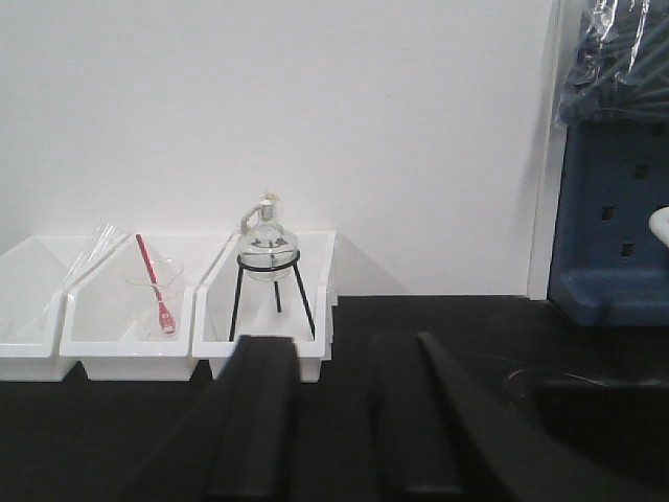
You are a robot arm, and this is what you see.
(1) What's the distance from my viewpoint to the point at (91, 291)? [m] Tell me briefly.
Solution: Roughly 0.644 m.
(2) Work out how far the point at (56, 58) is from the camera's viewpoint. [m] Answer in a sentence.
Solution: I'd estimate 0.696 m.
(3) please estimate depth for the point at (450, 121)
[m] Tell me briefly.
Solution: 0.697 m from the camera.
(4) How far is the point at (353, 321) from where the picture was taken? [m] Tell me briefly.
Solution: Depth: 0.739 m.
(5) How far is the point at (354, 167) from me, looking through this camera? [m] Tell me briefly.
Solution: Roughly 0.731 m from the viewpoint.
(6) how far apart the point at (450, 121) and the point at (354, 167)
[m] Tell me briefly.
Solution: 0.143 m or so.
